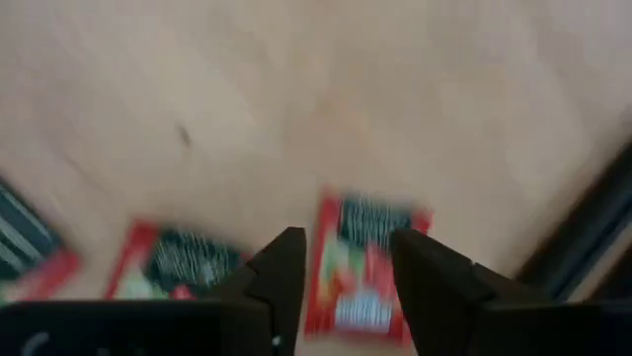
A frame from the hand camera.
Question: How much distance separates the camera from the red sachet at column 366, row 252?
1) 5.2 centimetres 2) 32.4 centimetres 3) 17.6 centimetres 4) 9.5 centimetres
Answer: 3)

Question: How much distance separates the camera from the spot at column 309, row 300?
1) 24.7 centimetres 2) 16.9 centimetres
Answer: 2)

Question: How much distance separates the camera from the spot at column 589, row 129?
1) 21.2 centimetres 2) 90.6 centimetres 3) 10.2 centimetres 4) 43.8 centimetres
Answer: 1)

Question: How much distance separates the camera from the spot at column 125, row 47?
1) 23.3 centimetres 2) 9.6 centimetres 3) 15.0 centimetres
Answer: 3)

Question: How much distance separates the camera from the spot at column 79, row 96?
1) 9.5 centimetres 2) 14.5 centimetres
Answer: 2)

